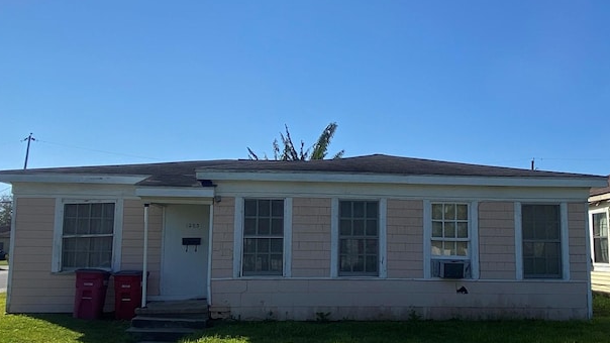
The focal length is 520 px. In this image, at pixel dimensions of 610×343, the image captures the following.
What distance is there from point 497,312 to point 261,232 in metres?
4.74

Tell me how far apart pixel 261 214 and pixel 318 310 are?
209cm

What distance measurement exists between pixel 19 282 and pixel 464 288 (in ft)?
28.9

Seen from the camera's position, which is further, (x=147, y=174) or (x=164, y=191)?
(x=147, y=174)

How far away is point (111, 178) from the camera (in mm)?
10858

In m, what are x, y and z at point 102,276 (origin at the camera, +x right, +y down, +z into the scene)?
(-3.84, 2.03, 10.17)

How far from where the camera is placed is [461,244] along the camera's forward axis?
32.3ft

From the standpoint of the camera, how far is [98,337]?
851 cm

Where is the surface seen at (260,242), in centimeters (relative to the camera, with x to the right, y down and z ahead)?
(-82, 135, 979)

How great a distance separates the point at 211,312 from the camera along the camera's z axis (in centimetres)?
950

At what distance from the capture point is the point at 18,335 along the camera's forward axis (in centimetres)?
846

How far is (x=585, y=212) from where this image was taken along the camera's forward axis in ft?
32.1

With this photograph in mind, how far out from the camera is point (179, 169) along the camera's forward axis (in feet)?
41.2

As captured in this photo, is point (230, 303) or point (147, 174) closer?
point (230, 303)

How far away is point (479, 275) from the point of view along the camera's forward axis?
9675 millimetres

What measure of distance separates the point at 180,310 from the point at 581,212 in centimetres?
785

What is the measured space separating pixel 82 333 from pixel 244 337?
2.83 m

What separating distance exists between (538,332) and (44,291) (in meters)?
9.45

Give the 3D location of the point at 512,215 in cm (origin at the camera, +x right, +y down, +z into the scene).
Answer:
(403, 86, 982)

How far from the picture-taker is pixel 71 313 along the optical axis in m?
10.7
